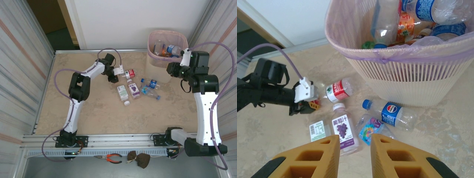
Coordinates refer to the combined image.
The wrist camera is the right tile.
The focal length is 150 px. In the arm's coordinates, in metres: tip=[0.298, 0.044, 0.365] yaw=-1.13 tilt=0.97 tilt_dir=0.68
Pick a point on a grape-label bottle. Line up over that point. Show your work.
Grape-label bottle: pixel (344, 128)
Going straight down, the gripper lands at: (399, 156)
Error right in the picture ≈ -0.148 m
Error up in the picture ≈ 0.078 m
Picture right, in the arm's axes = (cos(yaw), sin(yaw)) = (cos(-1.13), sin(-1.13)) = (0.427, -0.904)
Picture up, in the arm's axes = (-sin(yaw), cos(yaw)) = (0.904, 0.427)
Move = error right × picture right + error up × picture up = -0.148 × (0.427, -0.904) + 0.078 × (0.904, 0.427) = (0.007, 0.167) m
New position = tip + move = (0.298, 0.044) + (0.007, 0.167) = (0.305, 0.211) m
Length of the move = √(0.007² + 0.167²) = 0.167 m
Lined up to begin with (within 0.02 m)? 0.167 ≥ 0.02, so no
